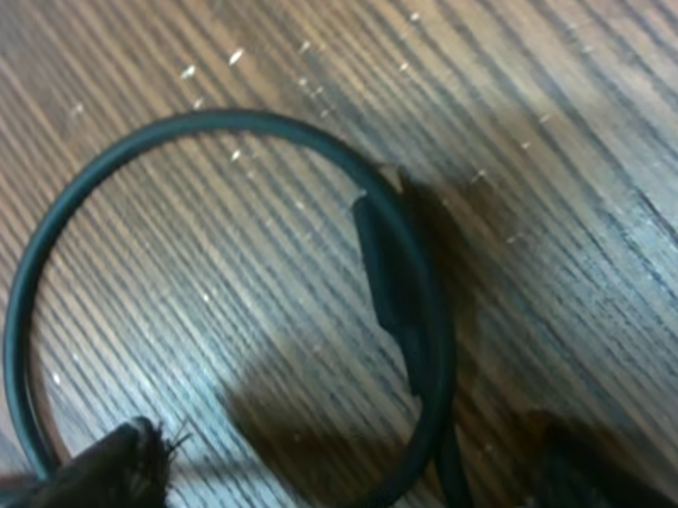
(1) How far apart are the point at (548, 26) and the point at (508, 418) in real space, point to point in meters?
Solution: 0.070
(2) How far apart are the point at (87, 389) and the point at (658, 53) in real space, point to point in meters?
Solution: 0.130
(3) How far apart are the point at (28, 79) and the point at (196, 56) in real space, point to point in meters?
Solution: 0.042
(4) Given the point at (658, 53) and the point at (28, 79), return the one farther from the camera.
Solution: point at (28, 79)
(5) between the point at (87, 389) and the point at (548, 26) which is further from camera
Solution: point at (87, 389)
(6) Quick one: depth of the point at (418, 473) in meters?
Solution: 0.101
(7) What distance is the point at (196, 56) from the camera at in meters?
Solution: 0.113
